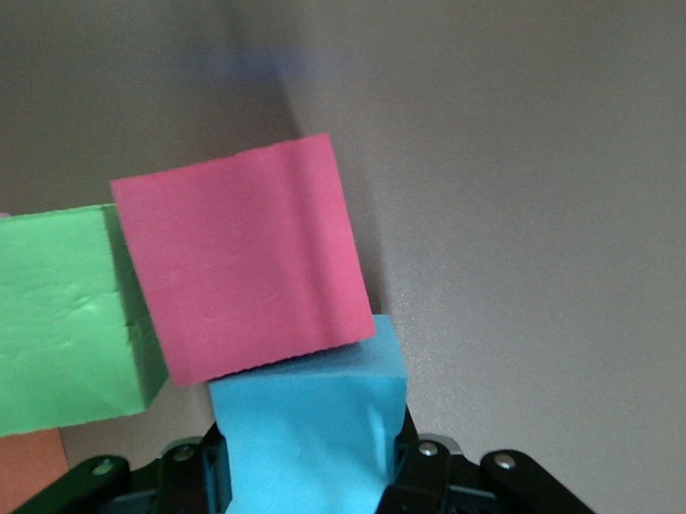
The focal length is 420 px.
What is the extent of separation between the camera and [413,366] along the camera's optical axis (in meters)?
0.184

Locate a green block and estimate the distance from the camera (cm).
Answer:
[64, 322], 10.4 cm

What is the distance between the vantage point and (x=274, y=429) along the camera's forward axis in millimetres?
119

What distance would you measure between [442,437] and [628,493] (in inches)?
5.89

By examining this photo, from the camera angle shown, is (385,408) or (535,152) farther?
(535,152)

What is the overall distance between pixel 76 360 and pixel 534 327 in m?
0.176

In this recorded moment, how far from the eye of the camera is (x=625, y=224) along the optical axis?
7.37 inches

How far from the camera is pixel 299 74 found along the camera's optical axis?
0.537ft

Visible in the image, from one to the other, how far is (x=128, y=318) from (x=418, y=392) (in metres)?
0.126

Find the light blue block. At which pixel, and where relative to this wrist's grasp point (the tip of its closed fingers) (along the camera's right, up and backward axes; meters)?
(312, 429), offset (0.001, 0.010, 0.044)

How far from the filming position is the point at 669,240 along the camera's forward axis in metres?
0.191

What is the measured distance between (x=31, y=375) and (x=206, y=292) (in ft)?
0.162

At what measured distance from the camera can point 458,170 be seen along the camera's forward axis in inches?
6.94

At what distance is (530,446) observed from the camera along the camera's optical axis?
195 mm

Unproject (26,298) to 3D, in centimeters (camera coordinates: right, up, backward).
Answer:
(-8.0, -1.0, -10.2)

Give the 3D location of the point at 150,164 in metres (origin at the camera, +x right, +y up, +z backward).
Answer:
(-0.075, 0.036, -0.159)

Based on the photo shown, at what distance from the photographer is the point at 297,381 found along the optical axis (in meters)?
0.116

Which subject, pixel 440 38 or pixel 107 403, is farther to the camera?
pixel 440 38

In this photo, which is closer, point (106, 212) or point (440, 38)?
point (106, 212)

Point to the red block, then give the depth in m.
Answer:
(241, 273), 0.107 m
